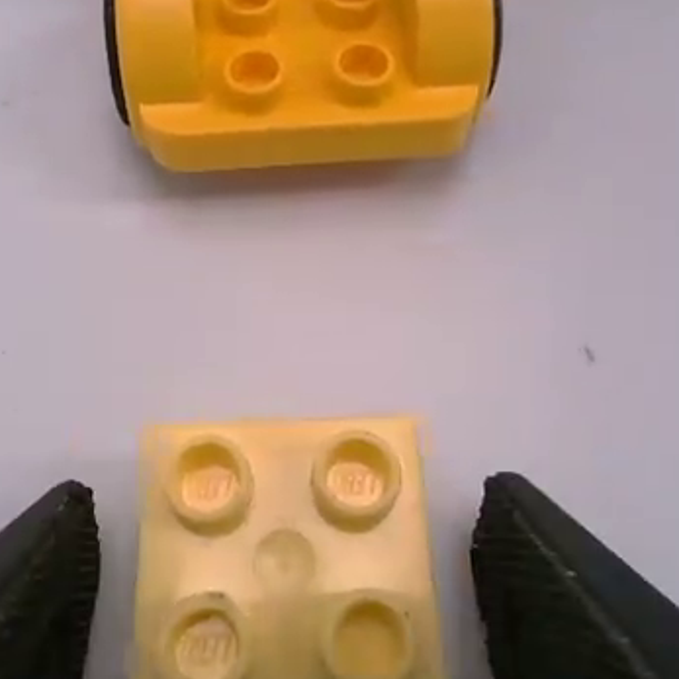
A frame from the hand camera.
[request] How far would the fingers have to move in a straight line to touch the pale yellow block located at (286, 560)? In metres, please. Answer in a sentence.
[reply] The fingertips are 0.014 m from the pale yellow block located at (286, 560).
